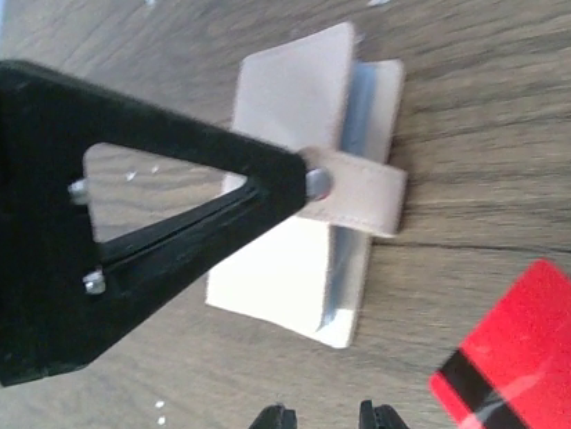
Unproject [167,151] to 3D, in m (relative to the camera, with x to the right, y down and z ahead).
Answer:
(-0.027, -0.014, 0.127)

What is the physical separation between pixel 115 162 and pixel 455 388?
10.55 inches

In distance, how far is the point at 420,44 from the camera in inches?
7.40

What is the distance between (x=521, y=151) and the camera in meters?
0.154

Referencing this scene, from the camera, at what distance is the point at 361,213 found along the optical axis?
166 millimetres

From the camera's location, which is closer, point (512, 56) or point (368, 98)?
point (512, 56)

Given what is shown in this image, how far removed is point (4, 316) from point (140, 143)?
1.80 inches

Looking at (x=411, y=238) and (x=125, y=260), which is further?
(x=411, y=238)

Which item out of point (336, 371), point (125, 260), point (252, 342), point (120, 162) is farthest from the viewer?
point (120, 162)

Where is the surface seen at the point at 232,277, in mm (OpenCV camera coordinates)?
(-21, 25, 217)

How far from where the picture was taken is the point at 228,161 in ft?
0.453

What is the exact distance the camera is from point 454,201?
16.9 cm

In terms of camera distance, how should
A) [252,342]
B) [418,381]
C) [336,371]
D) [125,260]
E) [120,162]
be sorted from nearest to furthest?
[125,260]
[418,381]
[336,371]
[252,342]
[120,162]

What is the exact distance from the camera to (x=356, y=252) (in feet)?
0.631

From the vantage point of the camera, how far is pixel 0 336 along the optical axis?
113 millimetres

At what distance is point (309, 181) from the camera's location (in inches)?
6.18

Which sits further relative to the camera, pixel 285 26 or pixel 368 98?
pixel 285 26

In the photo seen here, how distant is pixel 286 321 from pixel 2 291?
0.098 meters

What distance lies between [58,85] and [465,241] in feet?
0.389

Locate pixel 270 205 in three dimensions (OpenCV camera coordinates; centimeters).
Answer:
(-0.4, -0.2, 14.9)

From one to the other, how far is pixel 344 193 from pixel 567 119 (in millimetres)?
66

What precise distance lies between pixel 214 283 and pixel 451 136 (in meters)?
0.114

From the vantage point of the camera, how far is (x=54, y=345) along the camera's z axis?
119 millimetres
